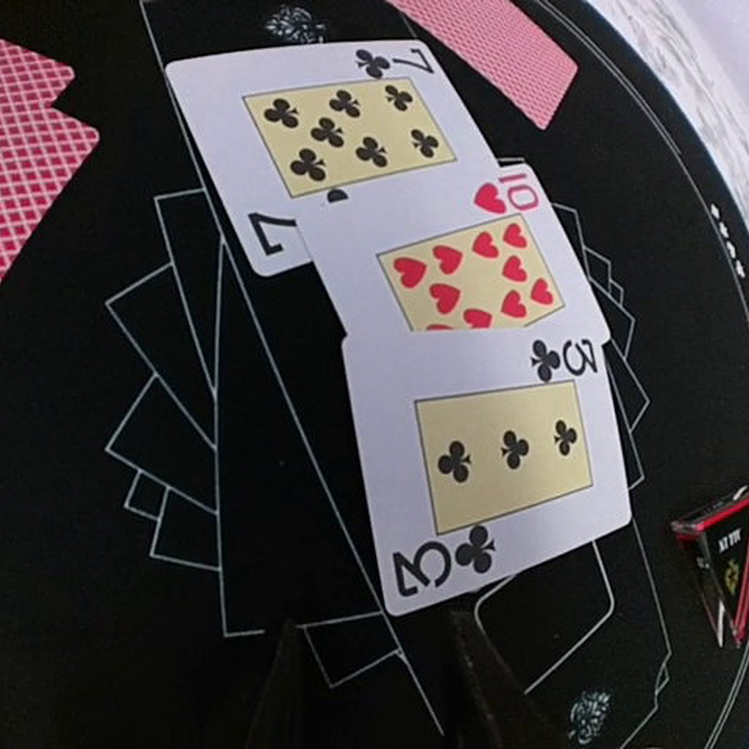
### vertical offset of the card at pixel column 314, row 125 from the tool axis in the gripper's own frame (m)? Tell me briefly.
Go 0.088 m up.

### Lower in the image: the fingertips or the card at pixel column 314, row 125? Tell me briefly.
In the image, the fingertips appear lower than the card at pixel column 314, row 125.

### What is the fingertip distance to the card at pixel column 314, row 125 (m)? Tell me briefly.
Around 0.121 m to the card at pixel column 314, row 125.

